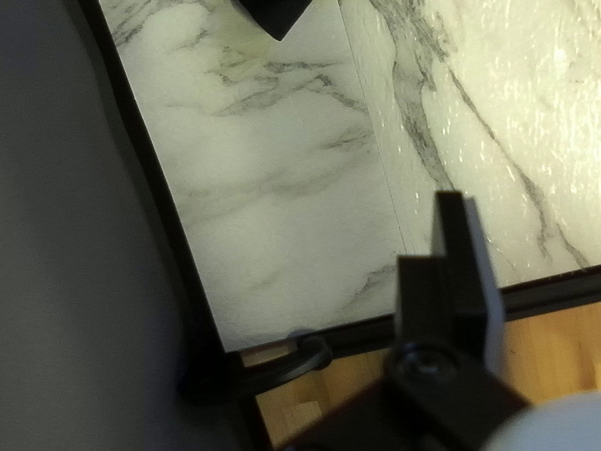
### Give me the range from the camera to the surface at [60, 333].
44 cm

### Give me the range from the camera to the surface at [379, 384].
11 cm

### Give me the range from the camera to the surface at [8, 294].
41 cm

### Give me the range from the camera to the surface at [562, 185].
53 cm

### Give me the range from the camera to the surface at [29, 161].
44 cm

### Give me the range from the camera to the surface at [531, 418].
8 cm

